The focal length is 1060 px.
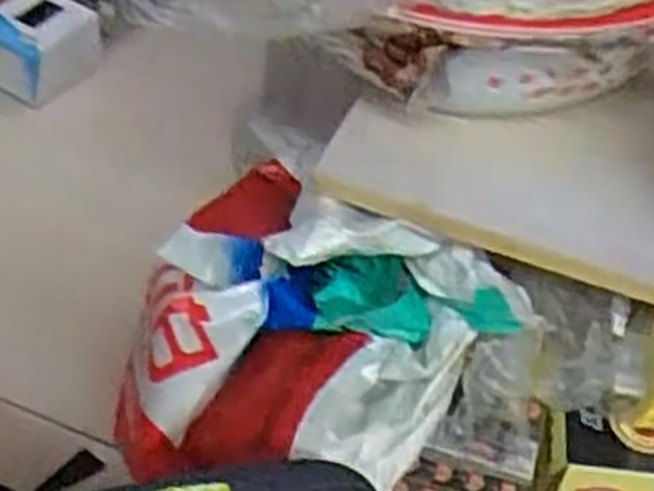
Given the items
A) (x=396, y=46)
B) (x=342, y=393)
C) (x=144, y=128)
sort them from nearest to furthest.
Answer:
1. (x=396, y=46)
2. (x=342, y=393)
3. (x=144, y=128)

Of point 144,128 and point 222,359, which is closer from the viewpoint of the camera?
point 222,359

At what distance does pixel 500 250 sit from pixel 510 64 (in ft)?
0.39

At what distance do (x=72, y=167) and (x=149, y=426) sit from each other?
74.2 cm

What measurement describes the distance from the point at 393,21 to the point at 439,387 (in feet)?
0.85

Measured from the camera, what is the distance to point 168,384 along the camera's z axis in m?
0.76

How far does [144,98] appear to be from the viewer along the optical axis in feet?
4.73

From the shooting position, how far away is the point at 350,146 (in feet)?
2.65

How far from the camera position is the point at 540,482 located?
0.80 m

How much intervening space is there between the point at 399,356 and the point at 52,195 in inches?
30.46

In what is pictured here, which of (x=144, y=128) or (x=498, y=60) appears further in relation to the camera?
(x=144, y=128)

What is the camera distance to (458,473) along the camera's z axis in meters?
0.76

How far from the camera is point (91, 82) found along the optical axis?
1444 mm

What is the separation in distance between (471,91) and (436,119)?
56 mm

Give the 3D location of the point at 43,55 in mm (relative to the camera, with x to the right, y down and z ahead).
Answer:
(-374, -249, 1419)

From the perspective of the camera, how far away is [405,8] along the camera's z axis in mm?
640

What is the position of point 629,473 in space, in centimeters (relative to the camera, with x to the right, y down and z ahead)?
(22.2, 16.8, 77.4)

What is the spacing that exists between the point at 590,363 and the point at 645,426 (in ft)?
0.27

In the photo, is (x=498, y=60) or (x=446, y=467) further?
(x=446, y=467)

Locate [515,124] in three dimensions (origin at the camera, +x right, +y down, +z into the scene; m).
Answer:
(0.135, -0.086, 0.772)

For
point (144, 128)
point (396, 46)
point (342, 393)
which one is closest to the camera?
point (396, 46)

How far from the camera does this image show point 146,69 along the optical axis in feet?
4.75

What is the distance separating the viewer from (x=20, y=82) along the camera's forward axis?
4.693ft
